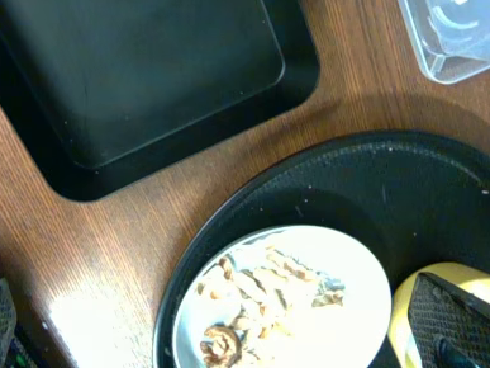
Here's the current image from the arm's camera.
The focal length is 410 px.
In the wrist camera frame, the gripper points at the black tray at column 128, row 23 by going up.
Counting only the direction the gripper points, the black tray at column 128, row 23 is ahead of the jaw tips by 21.4 centimetres.
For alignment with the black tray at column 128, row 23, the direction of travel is left.
